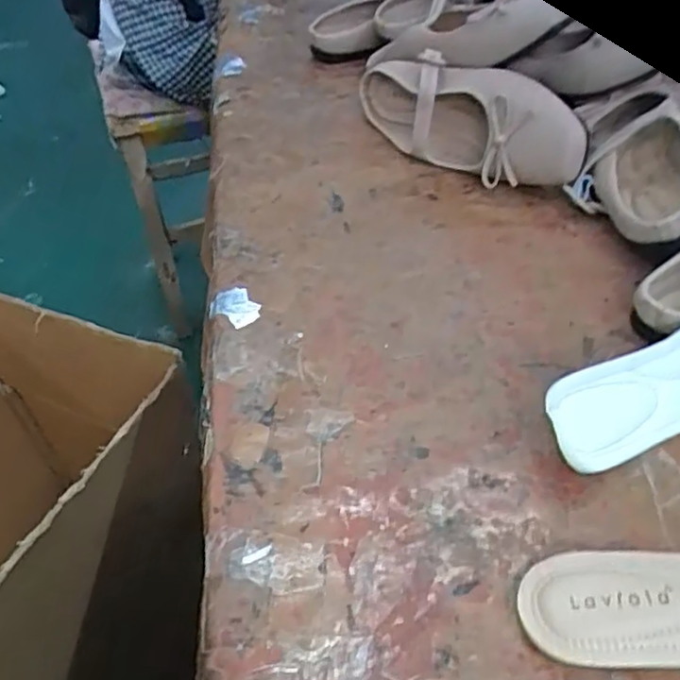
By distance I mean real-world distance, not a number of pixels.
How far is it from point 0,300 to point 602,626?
77.6cm

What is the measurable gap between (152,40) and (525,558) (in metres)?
1.057

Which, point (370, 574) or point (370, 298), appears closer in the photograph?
point (370, 574)

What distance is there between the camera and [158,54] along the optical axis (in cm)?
112.1

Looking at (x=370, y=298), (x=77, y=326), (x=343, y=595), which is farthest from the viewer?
(x=77, y=326)

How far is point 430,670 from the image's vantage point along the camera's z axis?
31.6 centimetres

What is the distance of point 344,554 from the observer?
0.361 meters

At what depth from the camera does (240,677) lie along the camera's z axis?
318mm

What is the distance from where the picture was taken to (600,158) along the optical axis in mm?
537

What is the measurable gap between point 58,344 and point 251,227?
395mm

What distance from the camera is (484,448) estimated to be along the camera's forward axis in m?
0.404

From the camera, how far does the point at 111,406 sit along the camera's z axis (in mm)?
874

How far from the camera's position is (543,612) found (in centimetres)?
32.1

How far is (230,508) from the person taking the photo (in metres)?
0.383

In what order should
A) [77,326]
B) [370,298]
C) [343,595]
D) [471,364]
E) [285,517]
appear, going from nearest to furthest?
1. [343,595]
2. [285,517]
3. [471,364]
4. [370,298]
5. [77,326]

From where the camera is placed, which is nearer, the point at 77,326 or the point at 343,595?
the point at 343,595

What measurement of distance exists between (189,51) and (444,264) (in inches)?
29.84

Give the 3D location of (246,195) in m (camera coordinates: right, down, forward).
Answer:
(-0.083, -0.129, 0.607)

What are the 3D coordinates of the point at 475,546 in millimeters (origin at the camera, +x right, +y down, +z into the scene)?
(71, 109, 360)

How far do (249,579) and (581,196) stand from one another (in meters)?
0.390

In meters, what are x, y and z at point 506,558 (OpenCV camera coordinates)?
(0.086, 0.113, 0.352)

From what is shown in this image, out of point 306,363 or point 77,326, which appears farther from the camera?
point 77,326

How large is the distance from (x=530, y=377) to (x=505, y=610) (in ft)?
0.513
